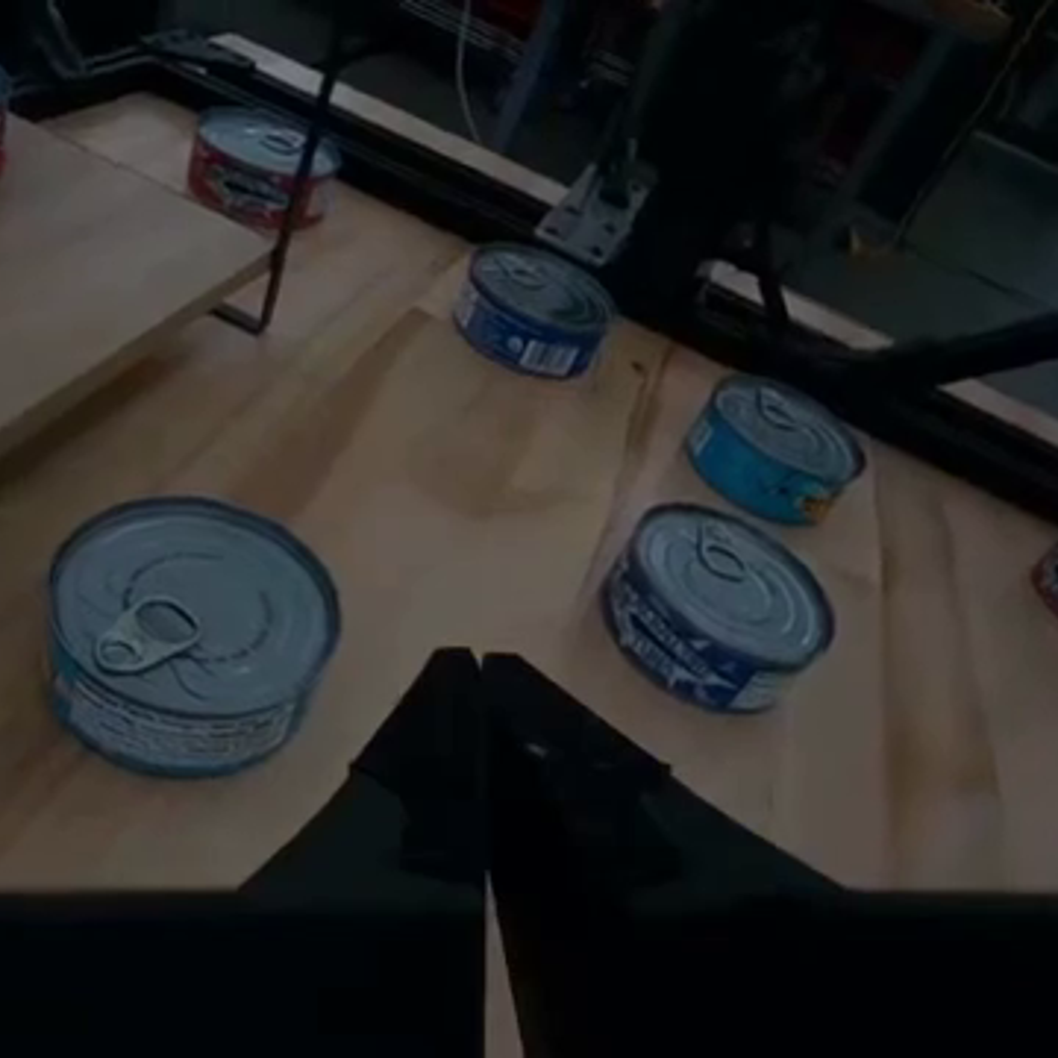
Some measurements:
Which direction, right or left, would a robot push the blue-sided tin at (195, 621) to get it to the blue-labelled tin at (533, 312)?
Right
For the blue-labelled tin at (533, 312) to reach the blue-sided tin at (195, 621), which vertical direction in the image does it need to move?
Down
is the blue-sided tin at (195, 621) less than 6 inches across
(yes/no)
Yes
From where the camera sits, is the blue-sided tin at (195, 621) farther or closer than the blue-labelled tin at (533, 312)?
Closer
